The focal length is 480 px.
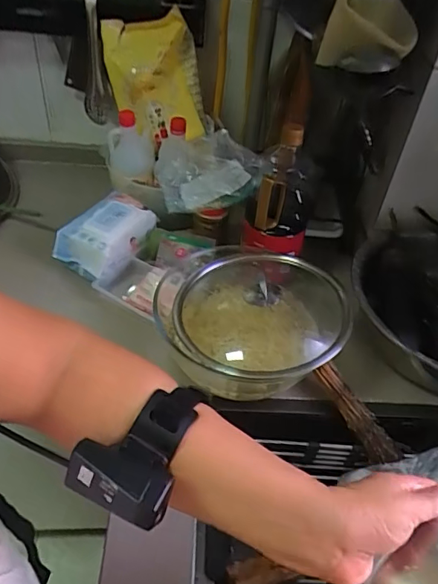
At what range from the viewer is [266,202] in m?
0.829

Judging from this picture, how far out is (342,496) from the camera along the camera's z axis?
335 mm

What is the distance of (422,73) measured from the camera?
73.2 cm

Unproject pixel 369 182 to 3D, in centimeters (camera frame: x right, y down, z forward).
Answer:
(31.9, -23.3, 102.1)

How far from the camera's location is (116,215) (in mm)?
855

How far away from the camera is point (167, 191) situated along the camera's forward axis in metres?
0.895

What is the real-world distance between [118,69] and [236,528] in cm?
82.8

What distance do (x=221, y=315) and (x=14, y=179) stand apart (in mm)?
647

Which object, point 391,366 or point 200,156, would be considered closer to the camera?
point 391,366

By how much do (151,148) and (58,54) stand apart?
0.279 metres

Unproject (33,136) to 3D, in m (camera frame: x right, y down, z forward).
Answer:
(-0.413, -0.345, 1.076)

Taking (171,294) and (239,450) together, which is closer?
(239,450)

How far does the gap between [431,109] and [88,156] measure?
2.283 ft

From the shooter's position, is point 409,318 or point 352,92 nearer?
point 352,92

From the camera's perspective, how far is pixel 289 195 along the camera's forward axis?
875 millimetres

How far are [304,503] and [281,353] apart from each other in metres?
0.402

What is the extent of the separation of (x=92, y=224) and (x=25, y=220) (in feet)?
0.693

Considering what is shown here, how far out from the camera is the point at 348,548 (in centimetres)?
31.6

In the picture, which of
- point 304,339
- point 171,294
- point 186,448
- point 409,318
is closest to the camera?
point 186,448

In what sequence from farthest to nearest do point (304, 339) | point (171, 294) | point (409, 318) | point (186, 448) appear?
point (409, 318) > point (171, 294) > point (304, 339) > point (186, 448)

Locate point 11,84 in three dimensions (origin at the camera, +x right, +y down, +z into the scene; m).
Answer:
(-0.431, -0.432, 1.006)

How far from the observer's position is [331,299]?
830 mm

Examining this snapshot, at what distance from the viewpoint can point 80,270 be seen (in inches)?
33.63
